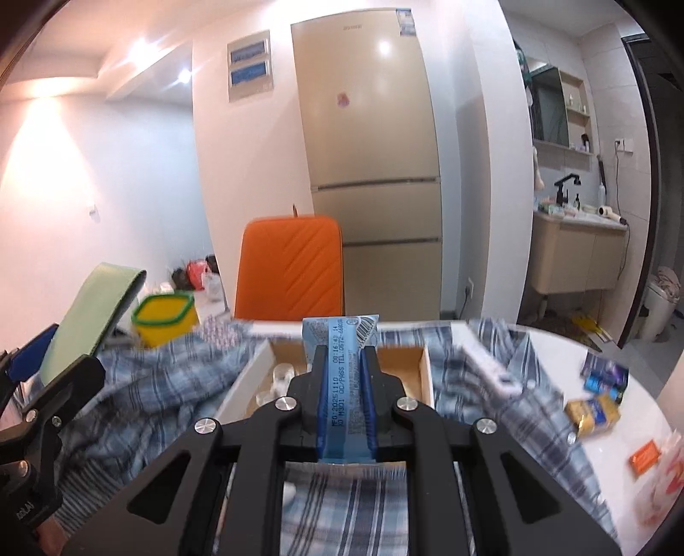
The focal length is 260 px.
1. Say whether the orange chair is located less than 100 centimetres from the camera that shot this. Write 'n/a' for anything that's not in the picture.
yes
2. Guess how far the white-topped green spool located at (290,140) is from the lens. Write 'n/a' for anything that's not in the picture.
n/a
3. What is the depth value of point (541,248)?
104.8 centimetres
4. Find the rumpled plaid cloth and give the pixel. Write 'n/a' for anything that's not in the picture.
(141,398)
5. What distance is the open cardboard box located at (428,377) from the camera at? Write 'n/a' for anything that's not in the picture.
29.4 centimetres
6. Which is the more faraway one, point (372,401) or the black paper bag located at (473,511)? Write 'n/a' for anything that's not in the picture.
n/a
